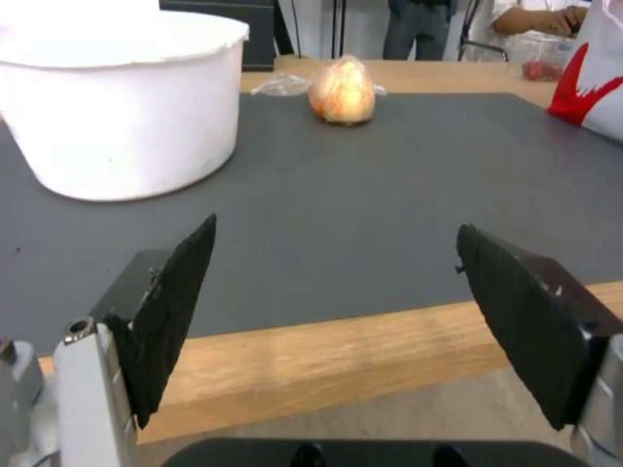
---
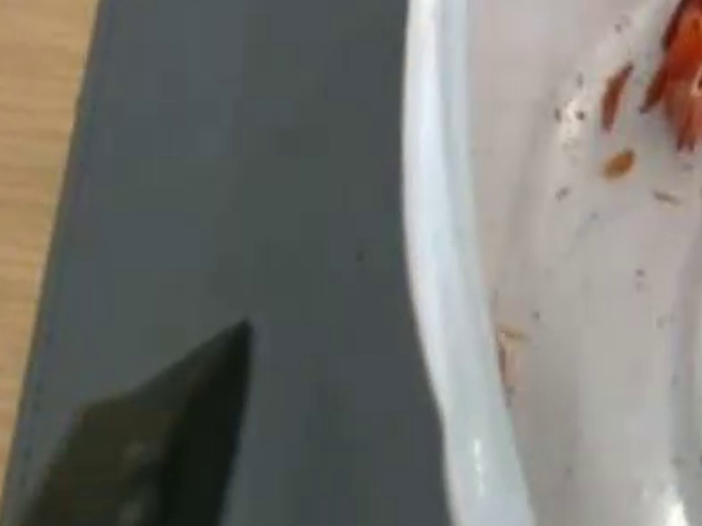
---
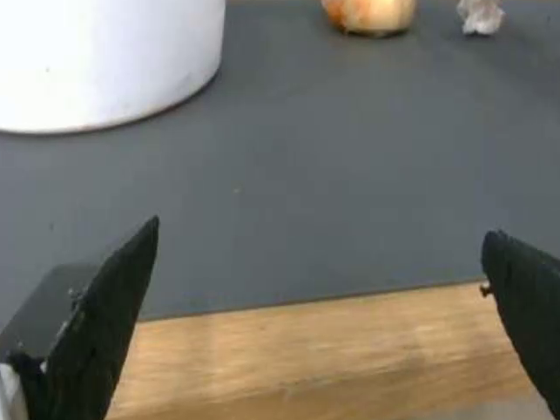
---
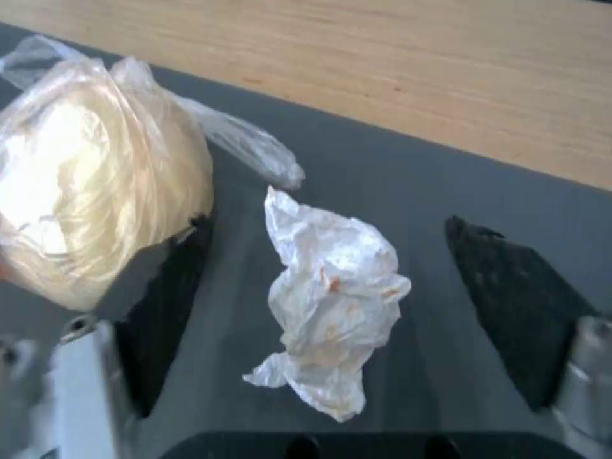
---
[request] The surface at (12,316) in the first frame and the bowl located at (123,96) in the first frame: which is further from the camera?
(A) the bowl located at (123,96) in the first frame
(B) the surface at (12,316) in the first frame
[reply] A
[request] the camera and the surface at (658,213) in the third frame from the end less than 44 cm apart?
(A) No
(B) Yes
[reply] B
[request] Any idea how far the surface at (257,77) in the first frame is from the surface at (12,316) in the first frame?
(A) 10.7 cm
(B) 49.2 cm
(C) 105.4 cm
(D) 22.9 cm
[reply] B
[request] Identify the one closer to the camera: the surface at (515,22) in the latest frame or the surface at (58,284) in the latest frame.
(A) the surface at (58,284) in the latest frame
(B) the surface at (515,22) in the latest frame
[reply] A
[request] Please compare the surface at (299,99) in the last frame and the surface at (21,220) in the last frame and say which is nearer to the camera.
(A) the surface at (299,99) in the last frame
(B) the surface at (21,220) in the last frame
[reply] B
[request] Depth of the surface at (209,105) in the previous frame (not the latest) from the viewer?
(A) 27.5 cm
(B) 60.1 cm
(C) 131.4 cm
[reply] A
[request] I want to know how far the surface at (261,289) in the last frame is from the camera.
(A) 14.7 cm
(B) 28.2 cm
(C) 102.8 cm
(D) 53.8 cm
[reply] A
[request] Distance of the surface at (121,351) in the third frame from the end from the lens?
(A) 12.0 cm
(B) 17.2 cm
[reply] B
